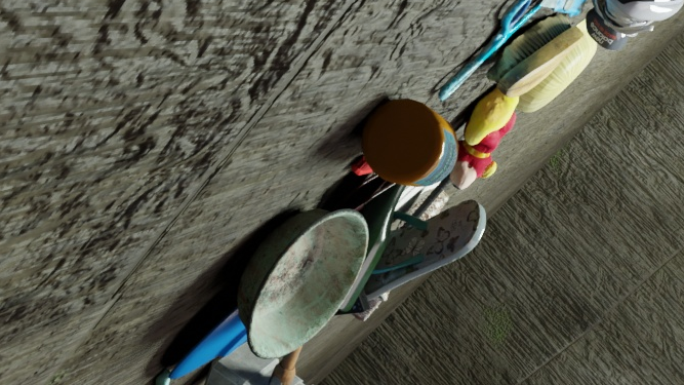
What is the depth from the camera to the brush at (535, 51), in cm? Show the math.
Edge pixels: (496, 88), (569, 19)
True size across the line of sight ≈ 10.1 cm
Apparent size = √((569 - 496)² + (88 - 19)²) = 100 px
Focal length ≈ 940 px
Depth = focal length · true size / apparent size = 940 · 10.1 / 100 = 94.9 cm
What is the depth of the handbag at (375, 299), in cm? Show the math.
Edge pixels: (440, 182), (356, 319)
True size across the line of sight ≈ 21.8 cm
Apparent size = √((440 - 356)² + (319 - 182)²) = 161 px
Depth = focal length · true size / apparent size = 940 · 21.8 / 161 = 127.3 cm
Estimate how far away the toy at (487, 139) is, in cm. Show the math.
Edge pixels: (500, 90), (460, 190)
True size across the line of sight ≈ 12.7 cm
Apparent size = √((500 - 460)² + (190 - 90)²) = 108 px
Depth = focal length · true size / apparent size = 940 · 12.7 / 108 = 110.5 cm
